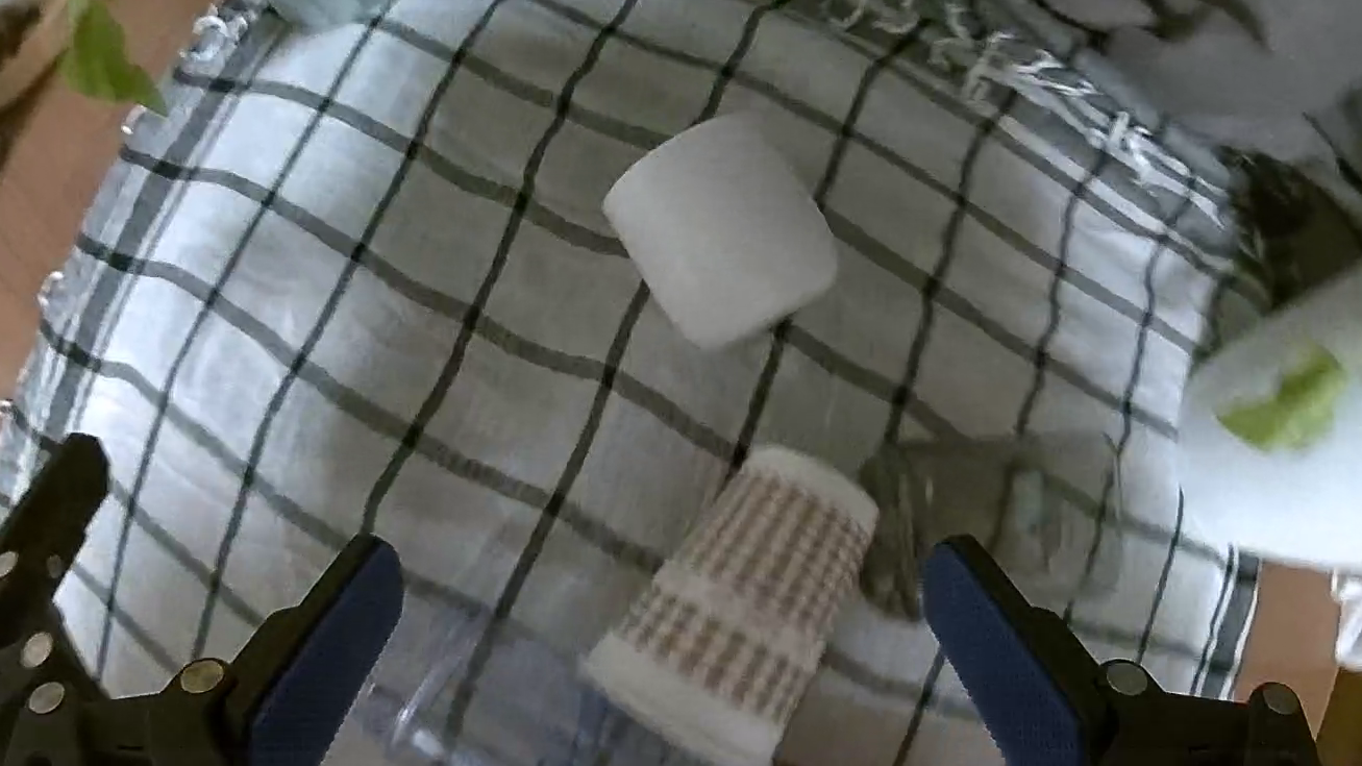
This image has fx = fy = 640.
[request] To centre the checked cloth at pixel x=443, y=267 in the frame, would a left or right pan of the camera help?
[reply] left
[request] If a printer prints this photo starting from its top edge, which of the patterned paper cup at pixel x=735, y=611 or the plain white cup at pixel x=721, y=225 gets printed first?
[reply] the plain white cup
